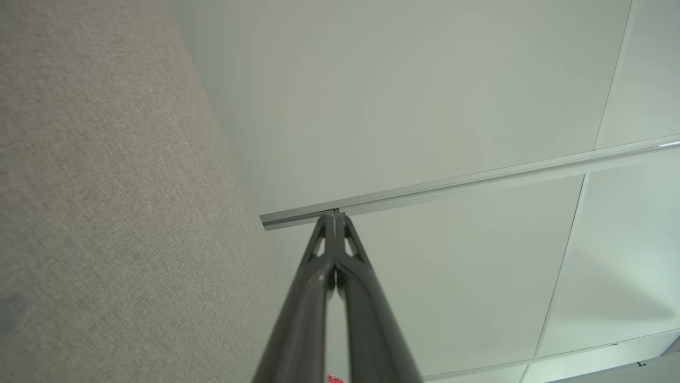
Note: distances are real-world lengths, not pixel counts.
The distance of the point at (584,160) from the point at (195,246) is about 34 in.
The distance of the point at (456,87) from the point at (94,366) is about 27 in.
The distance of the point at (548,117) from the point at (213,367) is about 31 in.
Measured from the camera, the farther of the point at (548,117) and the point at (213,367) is the point at (548,117).
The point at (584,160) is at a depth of 25 in.
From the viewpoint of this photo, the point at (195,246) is 10 in away.
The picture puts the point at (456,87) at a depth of 23 in.
